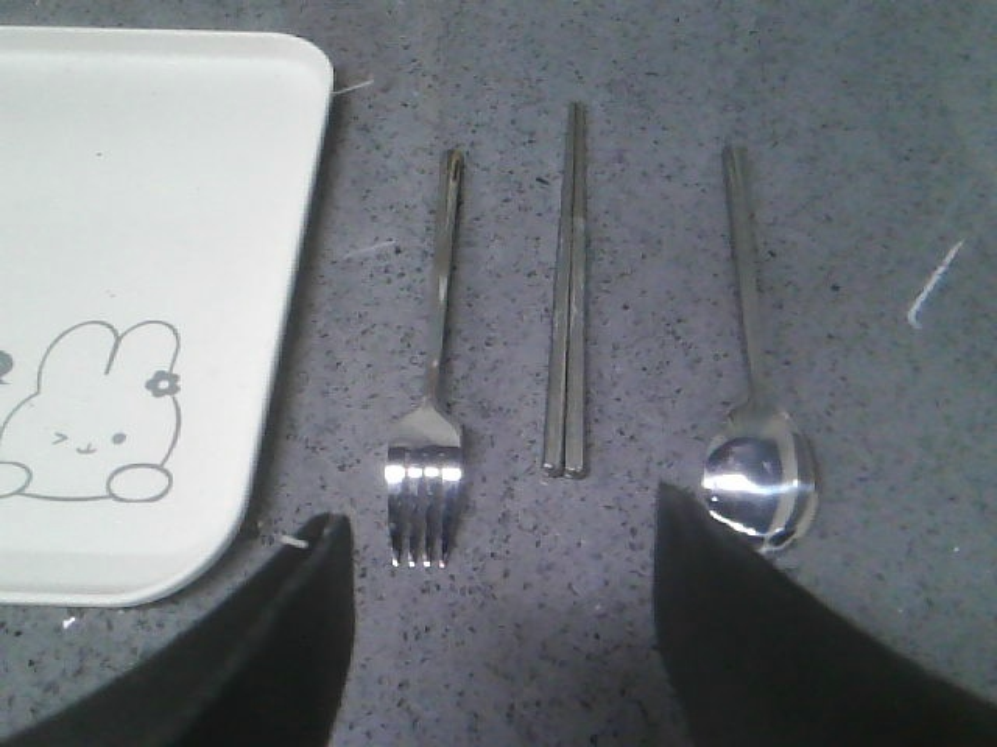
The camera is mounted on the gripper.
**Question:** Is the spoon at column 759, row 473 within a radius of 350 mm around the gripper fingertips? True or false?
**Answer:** true

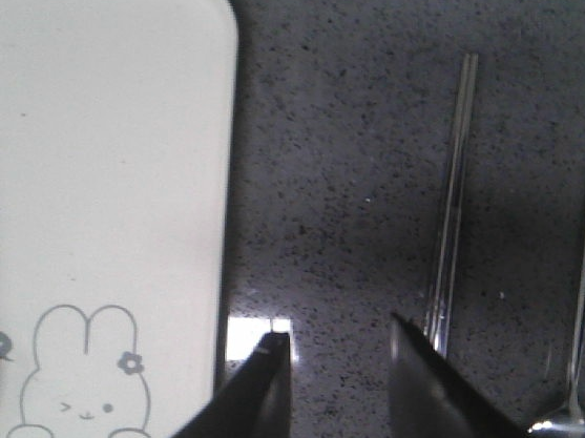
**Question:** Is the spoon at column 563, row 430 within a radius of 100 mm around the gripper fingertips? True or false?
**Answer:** false

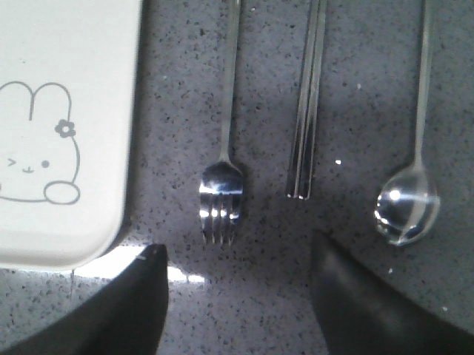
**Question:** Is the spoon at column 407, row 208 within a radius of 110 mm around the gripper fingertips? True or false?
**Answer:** false

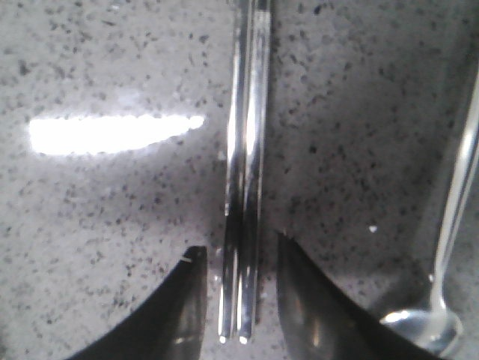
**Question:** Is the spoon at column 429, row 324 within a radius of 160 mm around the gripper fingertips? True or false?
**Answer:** true

